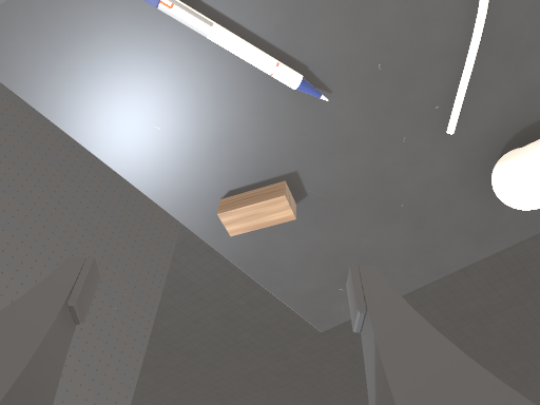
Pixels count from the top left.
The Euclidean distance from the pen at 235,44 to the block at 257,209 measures 13.0 centimeters.
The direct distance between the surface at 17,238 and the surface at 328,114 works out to 55.5 centimeters.
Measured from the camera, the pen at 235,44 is 29.6 centimeters away.
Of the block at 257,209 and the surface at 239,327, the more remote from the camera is the surface at 239,327.
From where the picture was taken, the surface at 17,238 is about 68.7 centimeters away.
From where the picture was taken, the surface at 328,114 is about 33.6 centimeters away.
